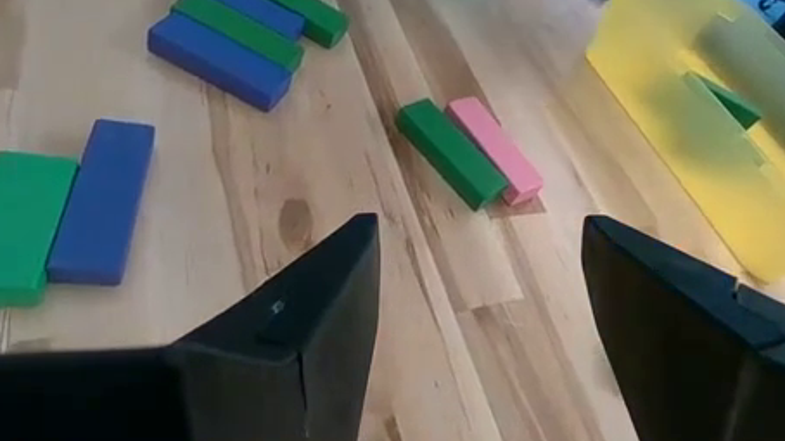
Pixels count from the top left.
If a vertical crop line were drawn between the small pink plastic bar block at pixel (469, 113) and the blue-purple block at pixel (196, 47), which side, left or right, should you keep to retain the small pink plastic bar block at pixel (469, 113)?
right

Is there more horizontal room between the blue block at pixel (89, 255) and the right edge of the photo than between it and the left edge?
yes

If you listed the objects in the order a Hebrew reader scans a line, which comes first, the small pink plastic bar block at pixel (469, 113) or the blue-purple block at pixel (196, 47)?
the small pink plastic bar block

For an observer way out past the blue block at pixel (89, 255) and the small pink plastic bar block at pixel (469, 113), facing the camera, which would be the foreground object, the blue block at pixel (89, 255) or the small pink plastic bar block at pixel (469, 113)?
the small pink plastic bar block

